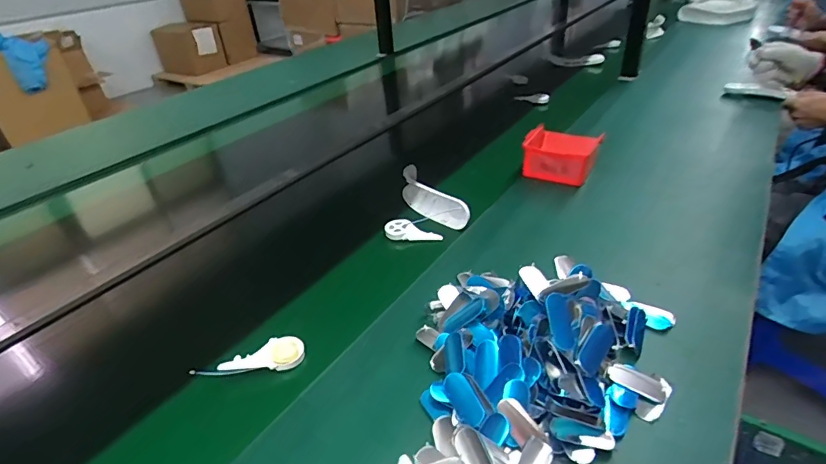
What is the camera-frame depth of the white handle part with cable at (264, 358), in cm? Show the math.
Opposite edges: (188, 371), (305, 356)
True size across the view: about 14.1 cm
Size in pixels = sqrt((305 - 188)^2 + (371 - 356)^2) = 118 px
Focal length: about 460 px
Distance from the camera = focal length * true size / size in pixels = 460 * 14.1 / 118 = 55.0 cm
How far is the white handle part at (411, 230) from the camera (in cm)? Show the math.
Opposite edges: (385, 235), (442, 235)
True size across the view: about 9.3 cm
Size in pixels = 442 - 385 = 57 px
Distance from the camera = focal length * true size / size in pixels = 460 * 9.3 / 57 = 75.1 cm
